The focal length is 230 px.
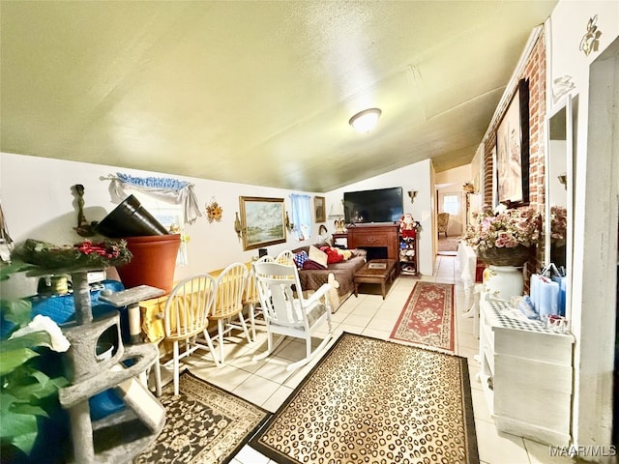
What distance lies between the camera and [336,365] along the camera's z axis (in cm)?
205

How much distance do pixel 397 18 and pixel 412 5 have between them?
83mm

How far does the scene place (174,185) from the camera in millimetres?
2645

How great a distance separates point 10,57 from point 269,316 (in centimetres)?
221

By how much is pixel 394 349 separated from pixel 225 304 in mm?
1718

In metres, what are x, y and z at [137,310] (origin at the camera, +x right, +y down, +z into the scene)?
(-1.13, 0.52, 1.53)

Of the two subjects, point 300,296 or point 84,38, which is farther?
point 300,296

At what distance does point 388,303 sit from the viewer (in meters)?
3.48

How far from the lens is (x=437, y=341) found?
2365 millimetres

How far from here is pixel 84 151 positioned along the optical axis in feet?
5.88

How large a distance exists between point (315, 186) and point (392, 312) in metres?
3.00

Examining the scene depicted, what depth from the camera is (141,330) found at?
185 cm

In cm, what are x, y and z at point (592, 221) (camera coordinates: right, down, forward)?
(132, -5, 108)

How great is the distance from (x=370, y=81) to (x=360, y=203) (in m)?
3.52

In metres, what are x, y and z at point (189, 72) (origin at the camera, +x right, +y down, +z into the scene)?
(-0.68, -0.90, 1.31)

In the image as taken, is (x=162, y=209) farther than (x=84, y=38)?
Yes

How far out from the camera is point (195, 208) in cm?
289

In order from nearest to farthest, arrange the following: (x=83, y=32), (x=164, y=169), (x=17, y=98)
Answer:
(x=83, y=32) < (x=17, y=98) < (x=164, y=169)

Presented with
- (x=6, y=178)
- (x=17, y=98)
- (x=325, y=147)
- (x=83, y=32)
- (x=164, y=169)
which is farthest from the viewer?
(x=325, y=147)

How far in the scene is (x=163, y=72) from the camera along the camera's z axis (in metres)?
1.27

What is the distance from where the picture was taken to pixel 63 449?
96cm

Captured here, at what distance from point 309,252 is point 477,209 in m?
3.94

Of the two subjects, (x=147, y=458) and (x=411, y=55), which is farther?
(x=411, y=55)
